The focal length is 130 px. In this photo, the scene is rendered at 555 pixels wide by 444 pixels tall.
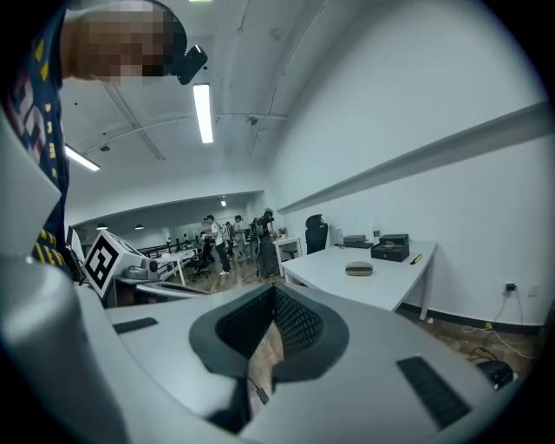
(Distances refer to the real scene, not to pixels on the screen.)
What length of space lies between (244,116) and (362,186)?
213.5 centimetres

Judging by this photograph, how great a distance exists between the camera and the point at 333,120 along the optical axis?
1.27 meters

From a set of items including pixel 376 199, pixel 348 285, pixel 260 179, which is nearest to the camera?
pixel 348 285

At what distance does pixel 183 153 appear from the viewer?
280.0 centimetres

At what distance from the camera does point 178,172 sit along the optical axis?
277.5cm

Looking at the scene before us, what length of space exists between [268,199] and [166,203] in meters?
2.66

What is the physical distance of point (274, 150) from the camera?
2957 mm

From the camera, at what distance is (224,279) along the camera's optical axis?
3034mm

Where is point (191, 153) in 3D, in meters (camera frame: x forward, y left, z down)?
(2.901, 2.219, -1.674)

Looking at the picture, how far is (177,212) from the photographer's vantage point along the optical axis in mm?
4181

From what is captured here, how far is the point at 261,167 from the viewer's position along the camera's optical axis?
364.0 centimetres

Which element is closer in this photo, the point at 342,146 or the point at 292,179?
the point at 342,146

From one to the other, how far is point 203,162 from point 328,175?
10.077 ft

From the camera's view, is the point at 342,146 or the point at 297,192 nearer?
the point at 342,146

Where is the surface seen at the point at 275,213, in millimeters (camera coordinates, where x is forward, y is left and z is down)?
(3675, 20, -115)

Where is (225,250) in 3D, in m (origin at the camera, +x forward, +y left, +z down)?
(3.750, 1.505, 0.973)

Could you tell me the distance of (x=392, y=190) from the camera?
0.98 meters

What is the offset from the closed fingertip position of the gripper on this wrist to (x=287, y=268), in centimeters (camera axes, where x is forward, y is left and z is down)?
(96.0, -10.3, 37.5)

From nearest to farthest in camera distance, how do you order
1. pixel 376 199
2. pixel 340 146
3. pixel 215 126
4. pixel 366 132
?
pixel 366 132, pixel 376 199, pixel 340 146, pixel 215 126

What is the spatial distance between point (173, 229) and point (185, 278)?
6.471 feet

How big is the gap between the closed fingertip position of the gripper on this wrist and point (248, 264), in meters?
4.24

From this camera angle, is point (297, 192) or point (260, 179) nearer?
point (297, 192)

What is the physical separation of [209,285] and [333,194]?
10.591 ft

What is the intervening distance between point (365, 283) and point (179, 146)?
12.794 ft

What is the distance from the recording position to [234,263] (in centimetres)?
446.0

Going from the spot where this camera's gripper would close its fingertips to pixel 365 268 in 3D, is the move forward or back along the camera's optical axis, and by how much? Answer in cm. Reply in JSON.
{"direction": "forward", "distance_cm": 52.0}

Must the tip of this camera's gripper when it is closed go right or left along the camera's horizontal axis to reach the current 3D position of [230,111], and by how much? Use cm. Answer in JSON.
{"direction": "left", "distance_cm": 76.9}
